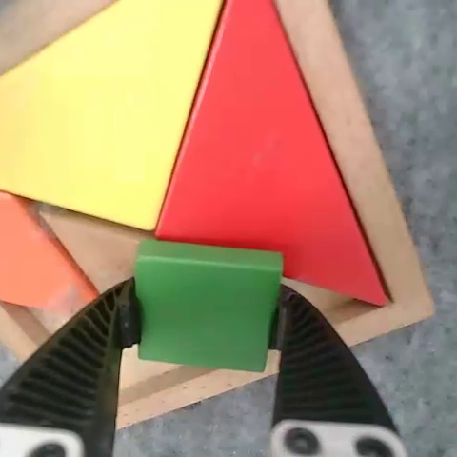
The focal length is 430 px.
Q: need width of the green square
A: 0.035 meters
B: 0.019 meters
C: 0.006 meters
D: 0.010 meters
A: A
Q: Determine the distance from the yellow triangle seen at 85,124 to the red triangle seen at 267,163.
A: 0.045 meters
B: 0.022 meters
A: A
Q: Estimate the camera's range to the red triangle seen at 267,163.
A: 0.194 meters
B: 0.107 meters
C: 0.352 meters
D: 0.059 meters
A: B
